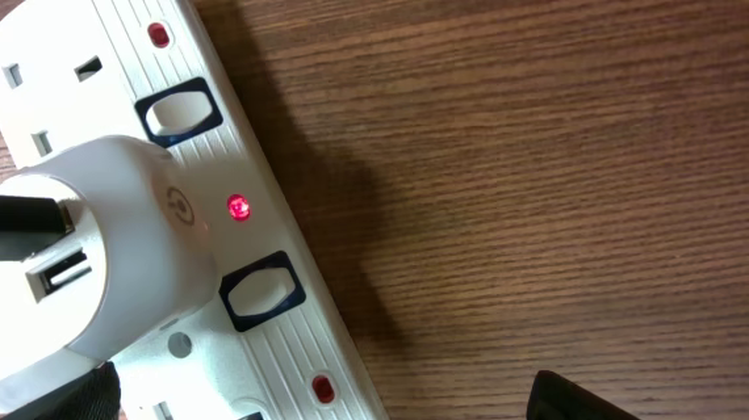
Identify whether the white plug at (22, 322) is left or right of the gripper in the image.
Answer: Left!
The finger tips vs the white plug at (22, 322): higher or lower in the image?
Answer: Lower
